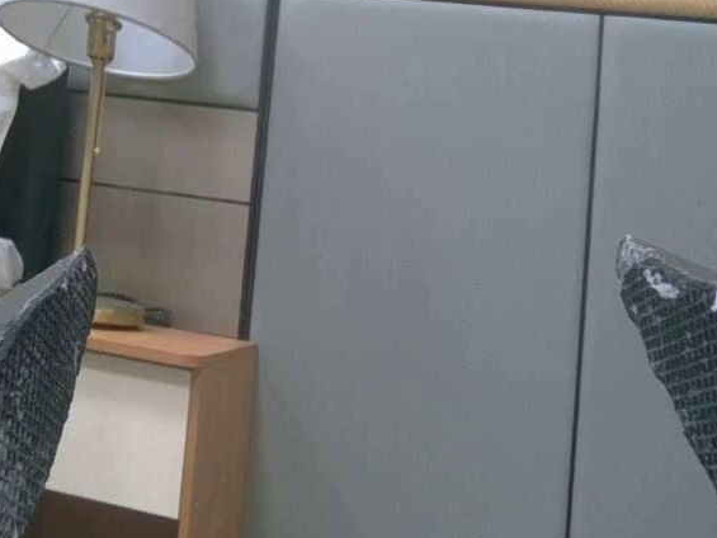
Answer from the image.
> depth from camera for the surface at 556,259
about 100.5 cm
> From the camera, how far is the surface at 446,448?
about 100.8 cm
> Depth reading at the surface at 696,223?
about 99.6 cm
